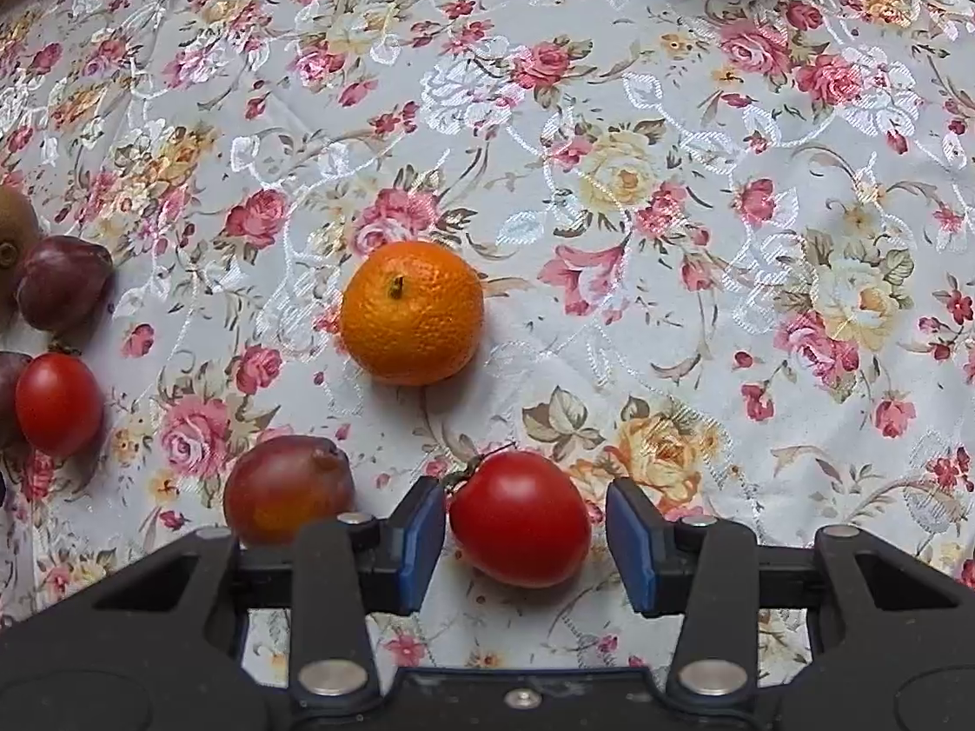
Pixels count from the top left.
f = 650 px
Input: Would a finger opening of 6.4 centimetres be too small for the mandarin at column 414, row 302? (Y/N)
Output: N
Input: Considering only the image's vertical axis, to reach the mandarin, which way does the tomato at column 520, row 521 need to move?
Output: Up
